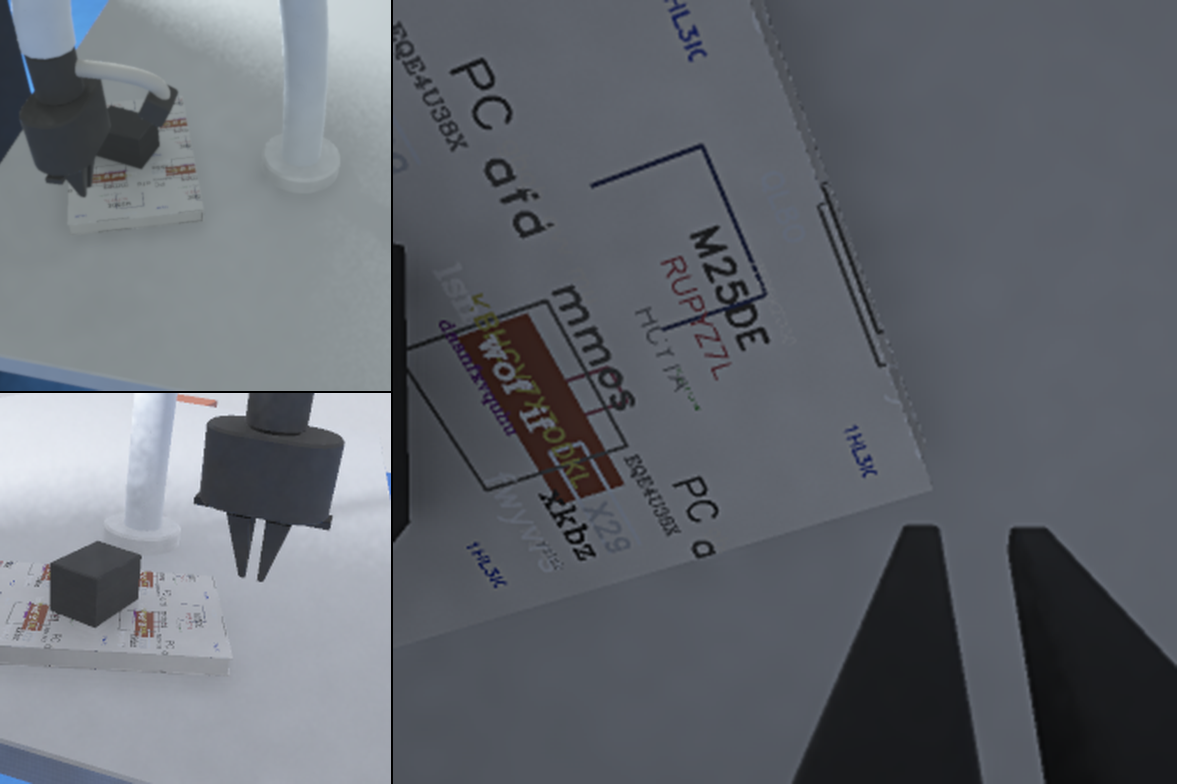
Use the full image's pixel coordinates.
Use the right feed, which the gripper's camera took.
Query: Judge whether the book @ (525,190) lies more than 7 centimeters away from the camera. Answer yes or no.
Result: Yes
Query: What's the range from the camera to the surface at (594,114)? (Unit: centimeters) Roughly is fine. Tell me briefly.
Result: Looking through the camera, the surface at (594,114) is about 14 centimeters away.
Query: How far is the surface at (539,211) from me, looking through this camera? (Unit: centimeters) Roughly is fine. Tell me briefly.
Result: Looking through the camera, the surface at (539,211) is about 15 centimeters away.
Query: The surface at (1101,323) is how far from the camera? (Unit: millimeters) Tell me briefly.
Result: The surface at (1101,323) has a depth from the camera of 171 millimeters.
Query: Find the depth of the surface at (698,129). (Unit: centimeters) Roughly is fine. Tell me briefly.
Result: Looking through the camera, the surface at (698,129) is about 14 centimeters away.
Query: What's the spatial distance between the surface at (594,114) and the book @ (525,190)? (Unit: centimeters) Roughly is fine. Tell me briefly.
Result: Going straight from the surface at (594,114) to the book @ (525,190) covers 2 centimeters.
